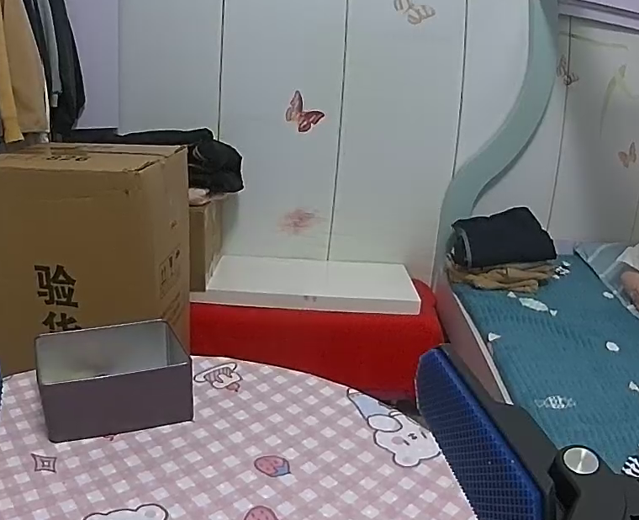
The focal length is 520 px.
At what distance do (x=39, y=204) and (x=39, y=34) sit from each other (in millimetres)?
621

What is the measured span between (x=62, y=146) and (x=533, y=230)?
1.41 m

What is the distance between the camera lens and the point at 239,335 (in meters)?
1.50

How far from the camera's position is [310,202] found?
68.88 inches

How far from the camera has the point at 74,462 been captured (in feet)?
1.31

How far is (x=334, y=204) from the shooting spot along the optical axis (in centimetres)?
175.4

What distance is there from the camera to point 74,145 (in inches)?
48.51

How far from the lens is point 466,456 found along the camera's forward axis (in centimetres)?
9.7

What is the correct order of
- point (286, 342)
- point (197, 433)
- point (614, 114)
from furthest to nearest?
point (614, 114), point (286, 342), point (197, 433)

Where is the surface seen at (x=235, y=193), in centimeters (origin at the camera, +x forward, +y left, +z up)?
(173.2, 28.4, 22.2)

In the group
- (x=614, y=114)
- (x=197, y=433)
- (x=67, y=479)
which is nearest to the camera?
(x=67, y=479)

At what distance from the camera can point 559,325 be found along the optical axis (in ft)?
4.40

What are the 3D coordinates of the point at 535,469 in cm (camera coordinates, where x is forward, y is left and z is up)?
(7.8, -3.8, -3.5)

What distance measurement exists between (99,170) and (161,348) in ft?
1.86

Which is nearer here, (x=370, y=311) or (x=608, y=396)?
(x=608, y=396)

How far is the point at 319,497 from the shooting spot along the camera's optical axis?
1.336 ft

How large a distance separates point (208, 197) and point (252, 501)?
3.864ft

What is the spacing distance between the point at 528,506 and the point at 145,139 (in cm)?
154.5

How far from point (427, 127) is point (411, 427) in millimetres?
1334

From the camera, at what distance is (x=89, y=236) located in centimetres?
101.2

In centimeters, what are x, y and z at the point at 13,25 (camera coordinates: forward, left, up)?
(107.9, 77.7, 60.7)

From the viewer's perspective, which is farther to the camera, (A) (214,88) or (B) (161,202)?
(A) (214,88)

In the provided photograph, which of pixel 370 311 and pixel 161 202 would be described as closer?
pixel 161 202
